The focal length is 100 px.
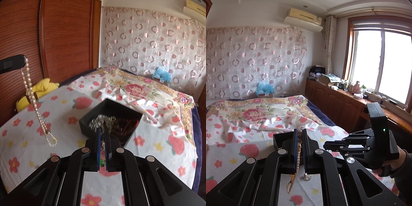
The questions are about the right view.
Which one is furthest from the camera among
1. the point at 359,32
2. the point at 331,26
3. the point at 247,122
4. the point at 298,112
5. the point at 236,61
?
the point at 331,26

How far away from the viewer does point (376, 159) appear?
133 millimetres

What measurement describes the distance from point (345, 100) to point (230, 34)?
242.5 centimetres

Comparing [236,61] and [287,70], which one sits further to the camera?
[287,70]

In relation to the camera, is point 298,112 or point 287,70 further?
point 287,70

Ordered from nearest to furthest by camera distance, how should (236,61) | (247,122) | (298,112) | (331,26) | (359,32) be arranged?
(247,122) → (298,112) → (236,61) → (359,32) → (331,26)

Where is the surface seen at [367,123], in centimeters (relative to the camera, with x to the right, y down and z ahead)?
(105.7, 34.8, 157.8)

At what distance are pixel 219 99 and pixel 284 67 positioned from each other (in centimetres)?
154.9

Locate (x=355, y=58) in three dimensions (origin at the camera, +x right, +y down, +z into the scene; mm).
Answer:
(991, -933, 1840)

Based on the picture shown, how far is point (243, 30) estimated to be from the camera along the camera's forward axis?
1.240 metres

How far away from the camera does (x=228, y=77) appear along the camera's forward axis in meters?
1.454

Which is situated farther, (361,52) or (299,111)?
(361,52)

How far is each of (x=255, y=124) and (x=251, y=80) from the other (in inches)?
51.92

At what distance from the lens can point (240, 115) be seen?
0.917 m

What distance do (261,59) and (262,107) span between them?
112.2 centimetres

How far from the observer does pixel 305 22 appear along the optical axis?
5.442ft

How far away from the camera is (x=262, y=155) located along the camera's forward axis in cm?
30.2

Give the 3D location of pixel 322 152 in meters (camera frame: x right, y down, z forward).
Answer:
(0.011, 0.040, 0.074)

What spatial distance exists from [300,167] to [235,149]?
0.840ft

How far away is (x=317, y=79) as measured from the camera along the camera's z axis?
2.189 m

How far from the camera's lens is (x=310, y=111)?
1305mm

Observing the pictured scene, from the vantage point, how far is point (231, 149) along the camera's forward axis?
27.1 cm

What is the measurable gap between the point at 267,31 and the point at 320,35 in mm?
1299
